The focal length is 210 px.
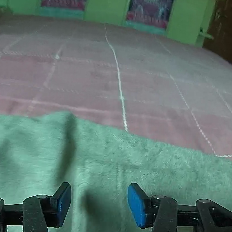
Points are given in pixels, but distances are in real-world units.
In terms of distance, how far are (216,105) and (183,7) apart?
1641mm

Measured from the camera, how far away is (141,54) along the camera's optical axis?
2.346ft

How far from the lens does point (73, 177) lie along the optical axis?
0.204 metres

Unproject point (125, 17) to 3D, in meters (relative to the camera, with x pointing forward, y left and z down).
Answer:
(1.758, -0.100, -0.879)

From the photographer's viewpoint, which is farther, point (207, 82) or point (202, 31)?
point (202, 31)

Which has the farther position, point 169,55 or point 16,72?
point 169,55

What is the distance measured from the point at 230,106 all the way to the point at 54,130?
46.6 centimetres

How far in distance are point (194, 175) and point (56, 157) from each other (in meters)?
0.169

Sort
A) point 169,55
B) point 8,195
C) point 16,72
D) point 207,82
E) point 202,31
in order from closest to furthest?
point 8,195, point 16,72, point 207,82, point 169,55, point 202,31

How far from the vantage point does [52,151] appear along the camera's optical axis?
0.225m

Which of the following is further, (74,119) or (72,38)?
(72,38)

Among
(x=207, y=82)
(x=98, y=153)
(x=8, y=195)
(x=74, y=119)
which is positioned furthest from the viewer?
(x=207, y=82)

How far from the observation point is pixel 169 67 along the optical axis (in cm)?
66.0

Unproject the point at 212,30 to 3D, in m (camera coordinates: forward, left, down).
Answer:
(2.327, -1.230, -1.091)

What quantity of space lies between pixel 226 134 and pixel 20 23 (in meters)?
0.964

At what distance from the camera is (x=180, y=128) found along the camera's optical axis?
14.54 inches

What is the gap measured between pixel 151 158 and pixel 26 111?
0.660ft

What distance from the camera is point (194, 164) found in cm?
26.6

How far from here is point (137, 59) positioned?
0.646 metres

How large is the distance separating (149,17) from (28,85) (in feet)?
5.567

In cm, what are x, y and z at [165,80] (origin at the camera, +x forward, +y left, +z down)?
(54.5, -12.9, -9.4)

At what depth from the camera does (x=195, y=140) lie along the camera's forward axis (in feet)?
1.142

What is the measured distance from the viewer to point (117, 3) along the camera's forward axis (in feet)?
5.504
